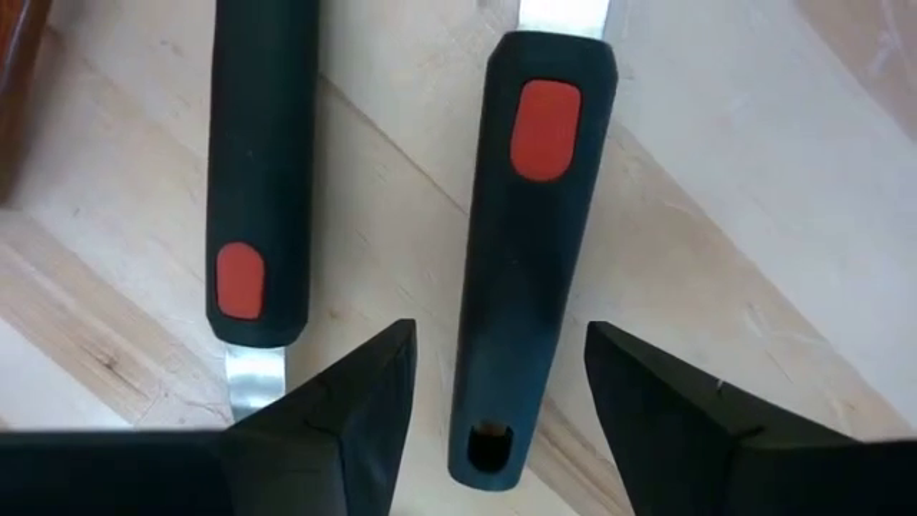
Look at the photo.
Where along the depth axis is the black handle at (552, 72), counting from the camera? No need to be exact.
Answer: About 9 cm.
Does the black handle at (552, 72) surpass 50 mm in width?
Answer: Nope.
